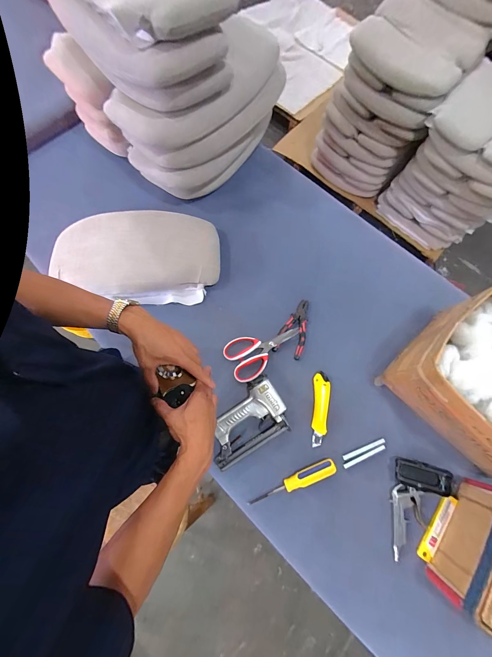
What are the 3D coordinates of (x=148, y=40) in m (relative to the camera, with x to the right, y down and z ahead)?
(-0.176, -0.521, 0.476)

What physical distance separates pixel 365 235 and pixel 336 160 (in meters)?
1.008

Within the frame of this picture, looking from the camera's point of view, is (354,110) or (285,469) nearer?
(285,469)

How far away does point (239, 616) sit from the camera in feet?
3.539

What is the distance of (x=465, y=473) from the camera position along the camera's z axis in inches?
22.12

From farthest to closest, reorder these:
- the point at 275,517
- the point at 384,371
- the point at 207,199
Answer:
the point at 207,199 > the point at 384,371 > the point at 275,517

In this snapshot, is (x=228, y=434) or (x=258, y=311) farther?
(x=258, y=311)

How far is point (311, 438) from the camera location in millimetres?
594

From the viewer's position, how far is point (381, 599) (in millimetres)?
497

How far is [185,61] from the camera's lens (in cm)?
50.5

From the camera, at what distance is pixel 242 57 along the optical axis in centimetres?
65.4

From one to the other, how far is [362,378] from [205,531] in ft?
3.701

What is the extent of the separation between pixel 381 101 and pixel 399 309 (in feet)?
3.445

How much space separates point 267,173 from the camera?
822 millimetres

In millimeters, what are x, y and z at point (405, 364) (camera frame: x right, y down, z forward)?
(322, 73, 529)

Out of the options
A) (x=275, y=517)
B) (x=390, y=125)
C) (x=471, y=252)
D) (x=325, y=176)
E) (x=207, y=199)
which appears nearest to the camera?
(x=275, y=517)

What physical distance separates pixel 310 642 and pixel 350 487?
1.108 meters

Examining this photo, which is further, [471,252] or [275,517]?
[471,252]

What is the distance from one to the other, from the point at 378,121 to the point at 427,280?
0.973 metres

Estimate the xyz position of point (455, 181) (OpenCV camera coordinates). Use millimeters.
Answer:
(902, -630, 1128)

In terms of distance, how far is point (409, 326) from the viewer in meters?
0.663

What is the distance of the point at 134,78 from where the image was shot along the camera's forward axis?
0.521 meters

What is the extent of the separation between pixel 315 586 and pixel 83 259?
2.927 feet
